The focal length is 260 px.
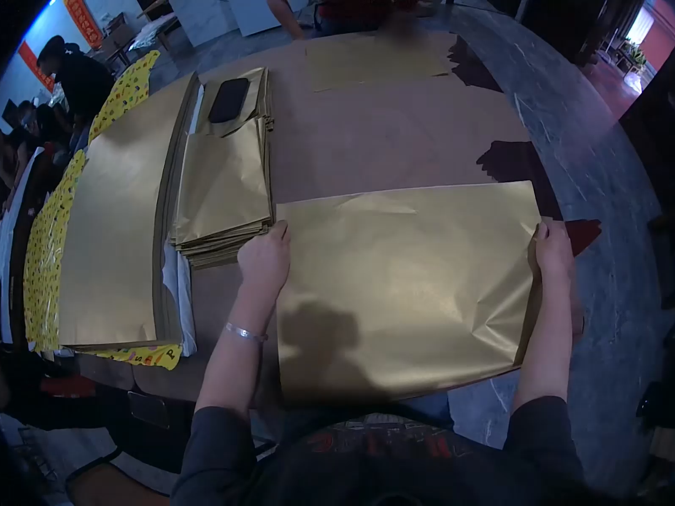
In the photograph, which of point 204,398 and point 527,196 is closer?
point 204,398

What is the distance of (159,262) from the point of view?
364 millimetres

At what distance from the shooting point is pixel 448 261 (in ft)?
1.300

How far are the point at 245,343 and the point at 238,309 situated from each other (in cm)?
5.0

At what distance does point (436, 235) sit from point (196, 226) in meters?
0.401

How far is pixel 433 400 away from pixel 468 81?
0.746 m

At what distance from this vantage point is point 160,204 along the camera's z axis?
391 millimetres

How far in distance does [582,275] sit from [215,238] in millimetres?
1258

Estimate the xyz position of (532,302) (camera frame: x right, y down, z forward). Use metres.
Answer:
(0.322, 0.083, 0.336)

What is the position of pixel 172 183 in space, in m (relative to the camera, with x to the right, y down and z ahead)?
(-0.339, -0.140, 0.437)

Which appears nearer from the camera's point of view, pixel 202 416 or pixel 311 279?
pixel 202 416

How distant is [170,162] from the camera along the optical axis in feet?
1.417

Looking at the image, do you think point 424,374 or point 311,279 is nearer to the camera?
point 424,374

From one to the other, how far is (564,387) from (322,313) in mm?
389

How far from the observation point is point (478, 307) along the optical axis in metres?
0.368

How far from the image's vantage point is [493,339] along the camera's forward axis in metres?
0.343

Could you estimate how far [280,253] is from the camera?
37.9 cm

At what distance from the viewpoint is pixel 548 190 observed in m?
0.402

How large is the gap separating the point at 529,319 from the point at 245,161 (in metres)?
0.576

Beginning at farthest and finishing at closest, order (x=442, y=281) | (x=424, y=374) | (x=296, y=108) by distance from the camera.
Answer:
(x=296, y=108) > (x=442, y=281) > (x=424, y=374)

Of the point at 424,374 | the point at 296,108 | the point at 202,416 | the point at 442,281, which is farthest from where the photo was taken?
the point at 296,108

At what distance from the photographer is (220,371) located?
291mm

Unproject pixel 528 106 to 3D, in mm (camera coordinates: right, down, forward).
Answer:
(1132, -903, 1056)
